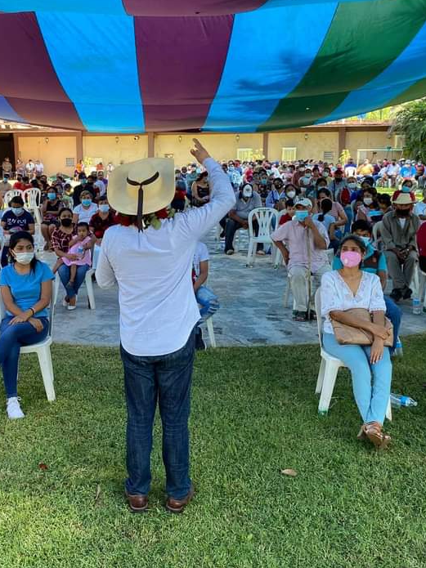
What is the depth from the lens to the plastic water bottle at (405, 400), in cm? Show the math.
Opposite edges: (390, 399), (417, 404)
Actual span parallel to the image plane: about 19.7 cm
Apparent span = sqrt((417 - 390)^2 + (404 - 399)^2) = 27 px
Focal length: about 580 px
Depth = focal length * actual span / apparent span = 580 * 19.7 / 27 = 423.2 cm
